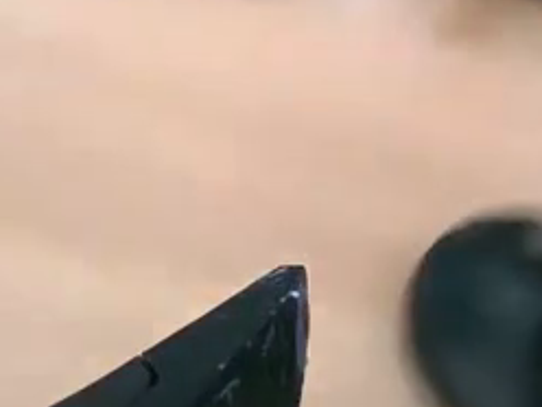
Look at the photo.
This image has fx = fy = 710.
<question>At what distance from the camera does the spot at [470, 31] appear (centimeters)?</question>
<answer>51 centimeters.</answer>
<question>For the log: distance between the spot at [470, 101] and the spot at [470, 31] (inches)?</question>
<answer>13 inches.</answer>
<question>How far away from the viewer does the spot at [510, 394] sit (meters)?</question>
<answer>0.14 meters.</answer>
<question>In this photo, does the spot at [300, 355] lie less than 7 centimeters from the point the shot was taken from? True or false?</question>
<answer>False.</answer>
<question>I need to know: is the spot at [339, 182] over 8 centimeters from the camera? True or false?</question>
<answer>True.</answer>
